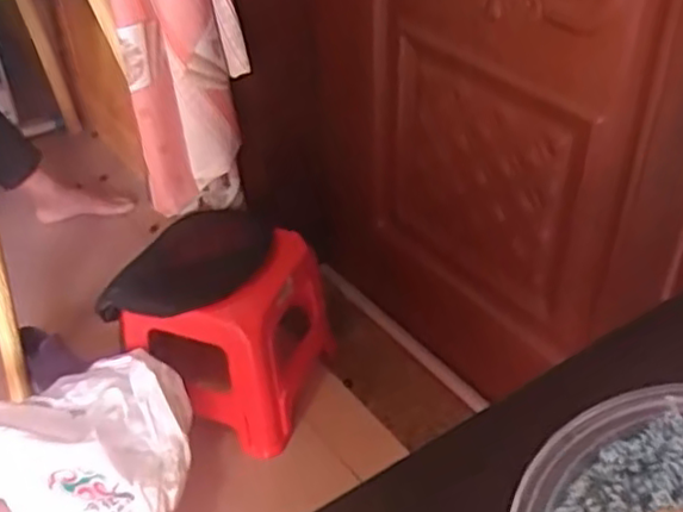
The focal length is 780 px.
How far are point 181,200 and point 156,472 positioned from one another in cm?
48.4

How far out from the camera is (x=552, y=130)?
1.006 m

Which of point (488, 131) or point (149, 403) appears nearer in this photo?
point (488, 131)

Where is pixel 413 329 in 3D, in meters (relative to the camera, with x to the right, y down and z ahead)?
(0.131, 0.134, 1.429)

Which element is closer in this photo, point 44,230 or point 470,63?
point 470,63

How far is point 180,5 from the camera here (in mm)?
1150

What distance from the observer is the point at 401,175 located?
1.283 meters

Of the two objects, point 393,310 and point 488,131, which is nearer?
point 488,131

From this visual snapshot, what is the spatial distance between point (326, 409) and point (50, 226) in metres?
0.943

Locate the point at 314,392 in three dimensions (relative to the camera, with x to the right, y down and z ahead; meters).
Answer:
(-0.050, 0.248, 1.418)

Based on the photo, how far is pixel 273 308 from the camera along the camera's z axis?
124.0 cm

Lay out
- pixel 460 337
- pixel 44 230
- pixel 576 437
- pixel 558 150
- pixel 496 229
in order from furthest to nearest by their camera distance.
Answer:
1. pixel 44 230
2. pixel 460 337
3. pixel 496 229
4. pixel 558 150
5. pixel 576 437

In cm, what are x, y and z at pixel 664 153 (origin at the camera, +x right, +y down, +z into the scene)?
(37.5, -12.0, 89.9)

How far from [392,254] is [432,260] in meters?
0.092

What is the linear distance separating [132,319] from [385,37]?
0.599 metres

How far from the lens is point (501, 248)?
3.866 ft

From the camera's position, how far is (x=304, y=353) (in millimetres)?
1454

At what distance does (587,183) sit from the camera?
0.988m

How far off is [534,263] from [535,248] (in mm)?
24

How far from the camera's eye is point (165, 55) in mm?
1214

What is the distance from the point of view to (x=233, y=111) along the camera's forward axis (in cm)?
125.1

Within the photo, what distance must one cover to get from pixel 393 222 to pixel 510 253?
25.9cm

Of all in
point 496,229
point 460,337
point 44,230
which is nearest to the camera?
point 496,229
